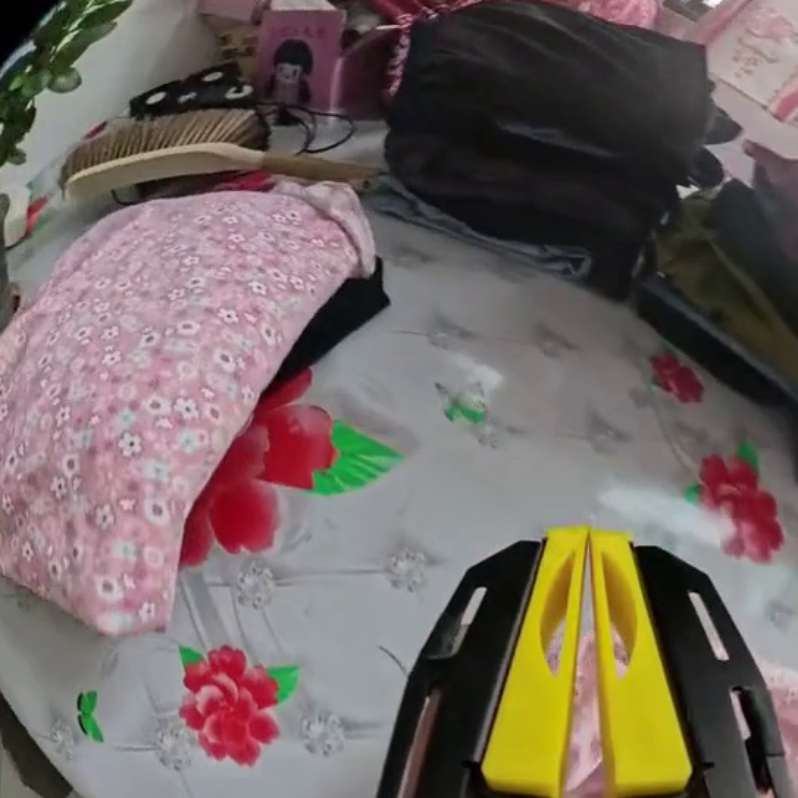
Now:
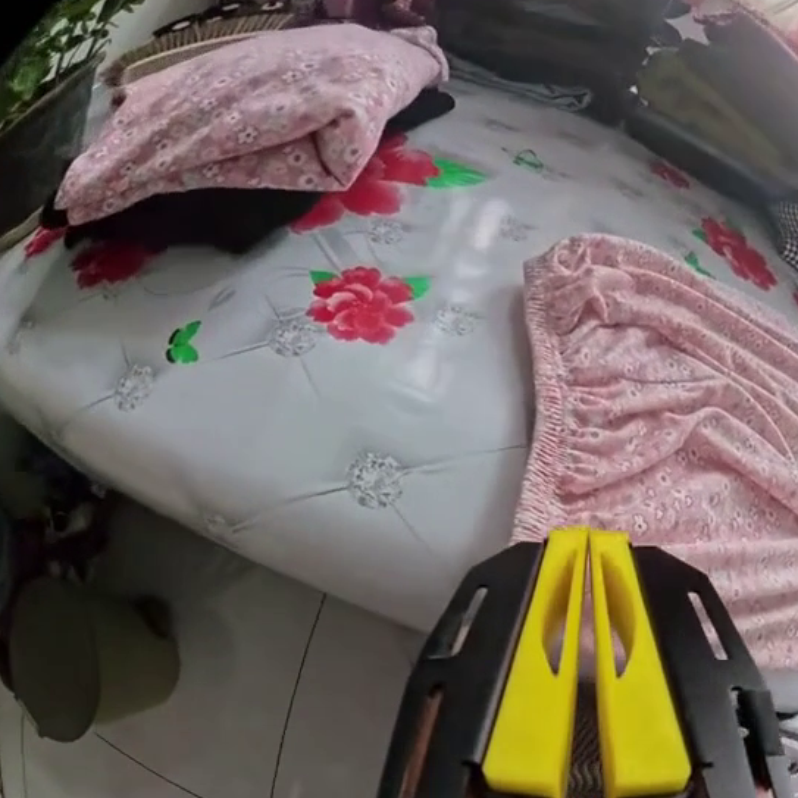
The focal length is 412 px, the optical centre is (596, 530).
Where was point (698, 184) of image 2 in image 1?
[715, 386]
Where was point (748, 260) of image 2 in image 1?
[753, 516]
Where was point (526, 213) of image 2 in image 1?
[440, 529]
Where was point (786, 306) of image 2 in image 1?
[790, 576]
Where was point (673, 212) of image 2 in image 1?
[664, 460]
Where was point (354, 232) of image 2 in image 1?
[223, 586]
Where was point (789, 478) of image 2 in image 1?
out of view
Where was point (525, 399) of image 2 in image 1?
out of view
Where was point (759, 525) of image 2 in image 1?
out of view
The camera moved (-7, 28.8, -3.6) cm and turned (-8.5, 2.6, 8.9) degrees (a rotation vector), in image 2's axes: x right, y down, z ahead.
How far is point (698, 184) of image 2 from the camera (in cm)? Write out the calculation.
Same point in image 1: (715, 386)
Lens distortion: too large to triangulate
Depth ≈ 53.5 cm
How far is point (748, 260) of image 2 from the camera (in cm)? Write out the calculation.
Same point in image 1: (753, 516)
Lens distortion: too large to triangulate
Depth ≈ 51.8 cm
